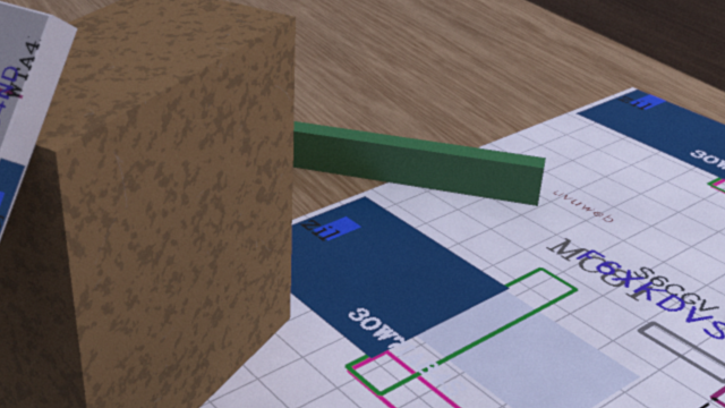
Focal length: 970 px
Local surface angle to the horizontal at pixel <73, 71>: 0 deg
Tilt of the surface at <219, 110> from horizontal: 90 deg
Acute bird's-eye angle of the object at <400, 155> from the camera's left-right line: 13 deg
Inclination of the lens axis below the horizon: 31 deg
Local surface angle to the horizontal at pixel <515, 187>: 90 deg
